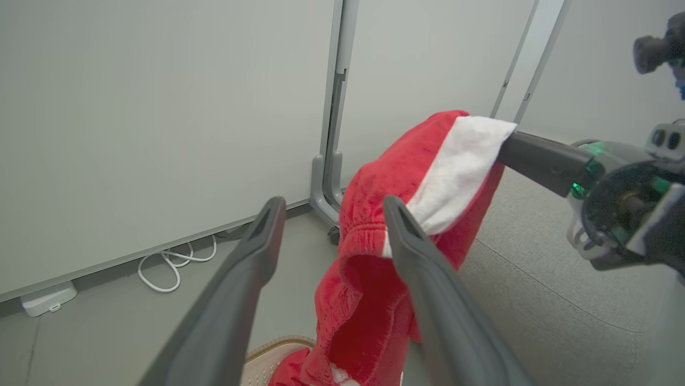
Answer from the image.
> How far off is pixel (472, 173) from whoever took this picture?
approx. 127 millimetres
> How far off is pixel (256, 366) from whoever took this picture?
approx. 396 millimetres
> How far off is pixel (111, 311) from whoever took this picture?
approx. 559 millimetres
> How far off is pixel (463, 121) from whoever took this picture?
approx. 142 millimetres
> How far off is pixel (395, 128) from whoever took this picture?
approx. 1006 millimetres
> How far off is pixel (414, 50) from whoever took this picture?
approx. 861 millimetres
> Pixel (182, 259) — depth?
approx. 705 millimetres
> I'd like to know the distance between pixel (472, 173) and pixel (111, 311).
approx. 780 millimetres
